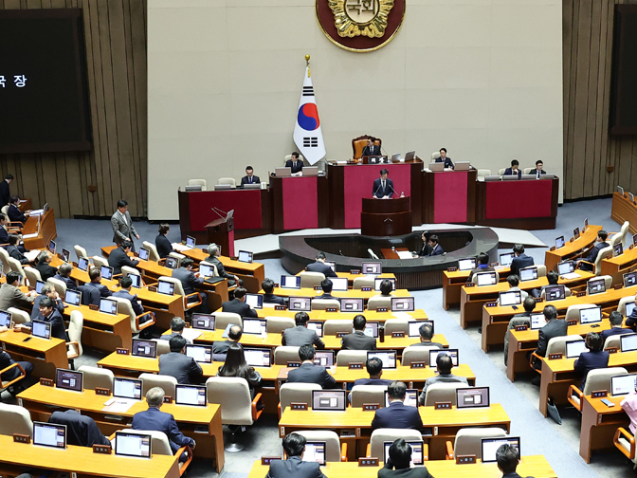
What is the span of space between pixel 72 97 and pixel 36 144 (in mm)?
1380

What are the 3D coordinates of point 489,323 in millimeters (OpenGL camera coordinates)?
(2339, -1159, -11034)

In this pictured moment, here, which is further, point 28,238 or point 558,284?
point 28,238

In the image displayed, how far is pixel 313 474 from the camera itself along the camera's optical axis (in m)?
6.11

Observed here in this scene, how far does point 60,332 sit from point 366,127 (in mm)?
11147

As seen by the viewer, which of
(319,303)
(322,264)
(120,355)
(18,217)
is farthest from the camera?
(18,217)

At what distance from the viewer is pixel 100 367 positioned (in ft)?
29.9

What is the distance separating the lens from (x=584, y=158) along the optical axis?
20.9m

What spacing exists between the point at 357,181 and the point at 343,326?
8.11m

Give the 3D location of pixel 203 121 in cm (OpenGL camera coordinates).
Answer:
(-269, 274, -1937)

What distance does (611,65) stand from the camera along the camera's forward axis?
20.3m

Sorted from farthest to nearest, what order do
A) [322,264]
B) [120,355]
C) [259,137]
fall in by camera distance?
[259,137]
[322,264]
[120,355]

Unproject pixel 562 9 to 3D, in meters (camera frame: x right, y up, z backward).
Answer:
(5.94, 5.59, -19.75)

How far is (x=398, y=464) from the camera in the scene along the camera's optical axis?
6.10 m

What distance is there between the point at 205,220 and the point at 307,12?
546 centimetres

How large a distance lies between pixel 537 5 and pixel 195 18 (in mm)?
8038

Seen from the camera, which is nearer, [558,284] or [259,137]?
[558,284]

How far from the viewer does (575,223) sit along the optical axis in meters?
19.0

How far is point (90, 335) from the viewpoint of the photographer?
11015mm

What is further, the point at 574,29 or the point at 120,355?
the point at 574,29

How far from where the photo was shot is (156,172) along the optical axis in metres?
19.6

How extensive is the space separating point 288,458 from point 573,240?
1045 cm

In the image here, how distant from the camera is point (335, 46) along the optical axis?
1934 centimetres
